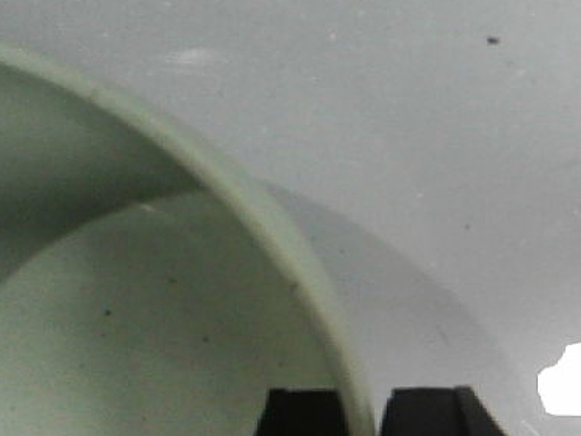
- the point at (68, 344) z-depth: 168 millimeters
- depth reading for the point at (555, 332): 155 millimeters
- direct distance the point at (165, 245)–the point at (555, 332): 83 millimeters
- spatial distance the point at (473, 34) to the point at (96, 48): 79 millimeters
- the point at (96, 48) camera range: 166 millimeters
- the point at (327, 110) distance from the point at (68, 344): 75 millimeters
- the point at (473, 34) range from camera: 149 millimeters
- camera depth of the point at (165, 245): 159 millimeters
